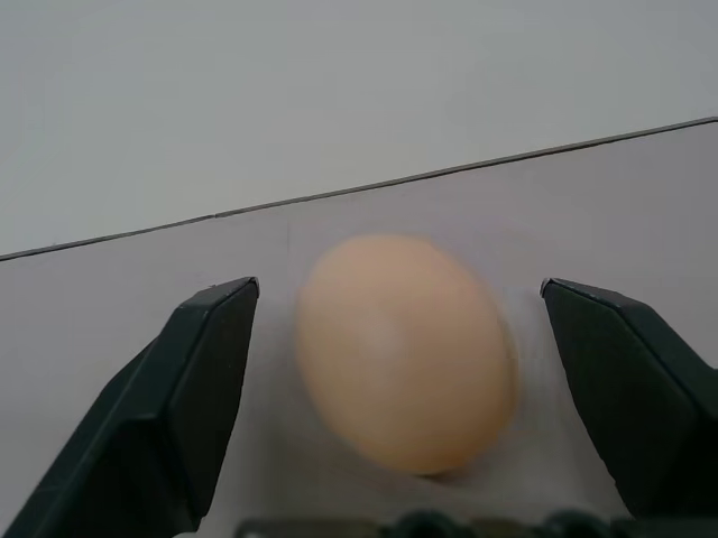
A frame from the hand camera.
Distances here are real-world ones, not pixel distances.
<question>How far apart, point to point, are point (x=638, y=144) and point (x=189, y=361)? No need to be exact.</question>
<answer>6 inches.</answer>
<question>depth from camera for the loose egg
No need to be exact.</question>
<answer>3 inches.</answer>
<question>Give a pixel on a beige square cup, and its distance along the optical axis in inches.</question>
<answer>Not in this picture.</answer>
